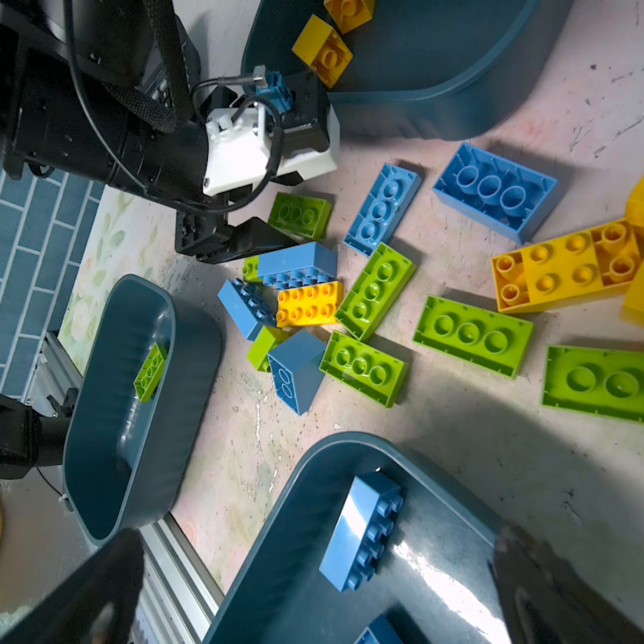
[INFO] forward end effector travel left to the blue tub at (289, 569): 0.099 meters
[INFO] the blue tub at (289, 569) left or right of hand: left
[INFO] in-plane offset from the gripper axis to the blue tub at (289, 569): left 0.013 meters; down 0.166 meters
